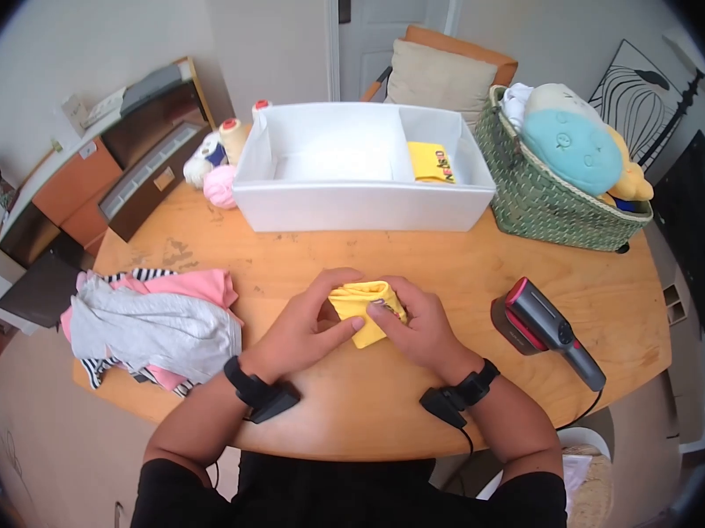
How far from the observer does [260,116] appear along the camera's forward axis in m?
0.411

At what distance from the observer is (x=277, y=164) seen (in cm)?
50.0

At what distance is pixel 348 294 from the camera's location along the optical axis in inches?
11.76

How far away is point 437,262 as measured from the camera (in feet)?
1.386

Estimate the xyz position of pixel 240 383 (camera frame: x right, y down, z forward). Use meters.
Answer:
(-0.124, 0.133, 0.264)

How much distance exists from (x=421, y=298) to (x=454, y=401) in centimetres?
14.5

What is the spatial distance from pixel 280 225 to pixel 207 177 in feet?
0.522

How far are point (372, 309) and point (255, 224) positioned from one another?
238 millimetres

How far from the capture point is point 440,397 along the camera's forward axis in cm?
30.1

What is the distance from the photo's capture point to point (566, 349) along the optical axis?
11.17 inches

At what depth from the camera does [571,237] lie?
1.327ft

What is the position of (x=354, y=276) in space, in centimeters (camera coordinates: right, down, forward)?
(0.3, 1.5, 30.7)

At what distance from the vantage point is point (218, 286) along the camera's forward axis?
0.350 meters

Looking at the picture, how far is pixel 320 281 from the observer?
290 millimetres

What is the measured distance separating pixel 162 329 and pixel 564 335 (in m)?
0.549

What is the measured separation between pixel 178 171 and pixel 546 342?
0.724 metres

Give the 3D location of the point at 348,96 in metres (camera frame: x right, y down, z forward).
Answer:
(-0.019, -0.974, 1.359)
